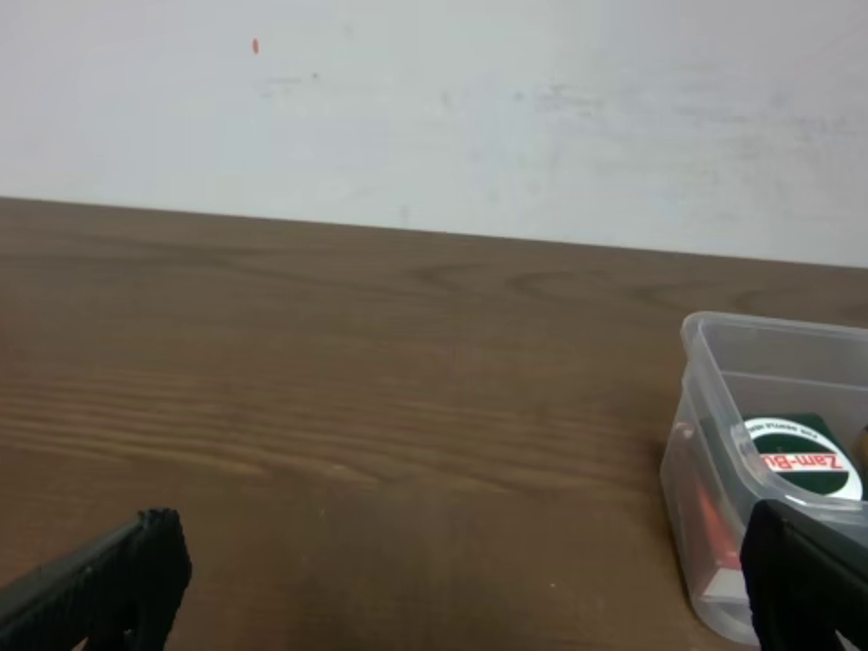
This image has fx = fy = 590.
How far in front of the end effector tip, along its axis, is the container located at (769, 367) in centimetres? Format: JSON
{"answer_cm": 20.1}

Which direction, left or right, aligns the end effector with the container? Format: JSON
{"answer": "right"}

